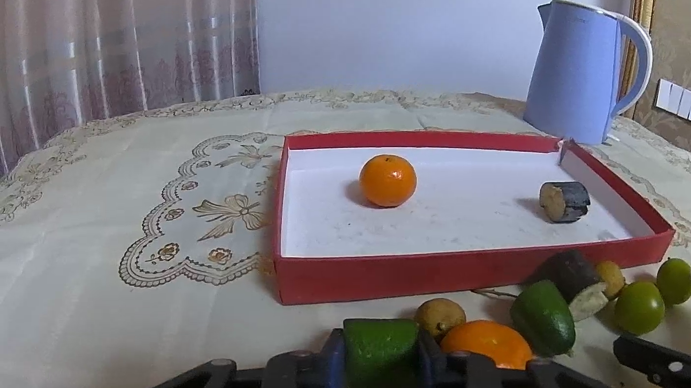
Put a dot at the midpoint of the dark-skinned cane chunk and the whole orange at column 387, row 180: is the whole orange at column 387, row 180 to the dot's right or left?
left
If a waterline drawn on the image rose steadily from its bottom edge, which of the pale blue kettle or the whole orange at column 387, row 180 would it reach last?
the pale blue kettle
If a robot cleared objects in order of distance from the camera, nearest first, would the whole orange at column 387, row 180 be cleared before the pale blue kettle?
yes
If the dark-skinned cane chunk and the pale blue kettle were towed in a line straight toward the camera, would the pale blue kettle be in front?
no
To push the dark-skinned cane chunk off the farther of the photo's left and right edges, which side of it do I poke, left or right?
right
A point one quarter of the way from the whole orange at column 387, row 180 toward the pale blue kettle lies on which side of the whole orange at column 387, row 180, left or right?
right
